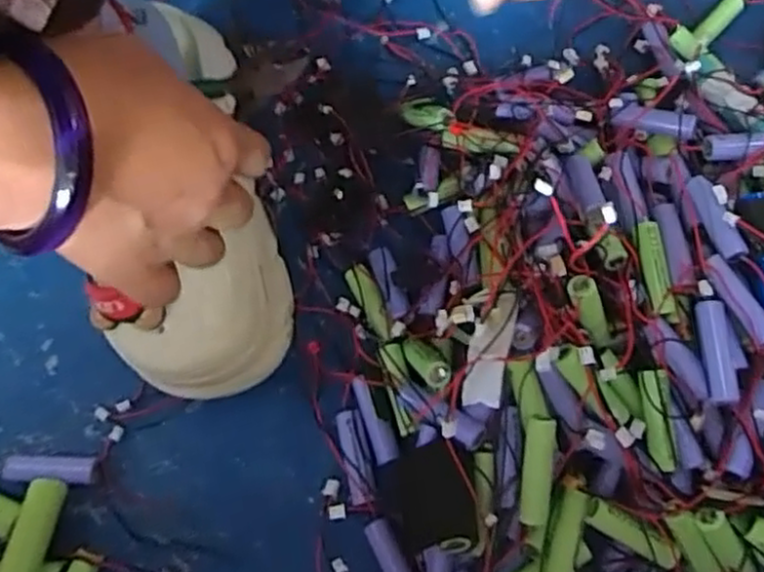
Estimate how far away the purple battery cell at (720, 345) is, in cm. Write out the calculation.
Edges: (708, 299), (725, 404)
Actual size ≈ 5.2 cm
Size in the image = √((725 − 708)² + (404 − 299)²) = 106 px
Focal length ≈ 730 px
Depth = focal length × actual size / size in the image = 730 × 5.2 / 106 = 35.8 cm
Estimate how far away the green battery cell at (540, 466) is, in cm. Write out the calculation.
Edges: (541, 418), (533, 526)
Actual size ≈ 5.4 cm
Size in the image = √((541 − 533)² + (526 − 418)²) = 108 px
Depth = focal length × actual size / size in the image = 730 × 5.4 / 108 = 36.5 cm
